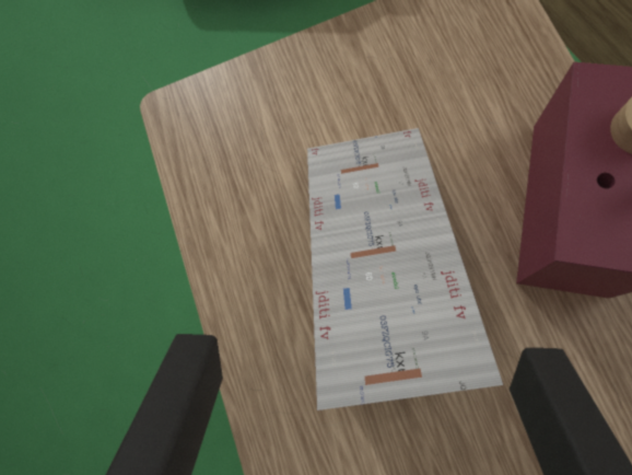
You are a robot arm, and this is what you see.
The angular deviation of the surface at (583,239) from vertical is 90 degrees.
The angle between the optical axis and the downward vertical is 18 degrees.
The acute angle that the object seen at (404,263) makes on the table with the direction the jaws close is 80 degrees.
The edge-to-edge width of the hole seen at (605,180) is 0.4 in.
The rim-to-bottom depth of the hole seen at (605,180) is 0.5 in.
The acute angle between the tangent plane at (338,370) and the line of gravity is 63 degrees.
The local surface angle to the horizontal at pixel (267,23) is 0 degrees.
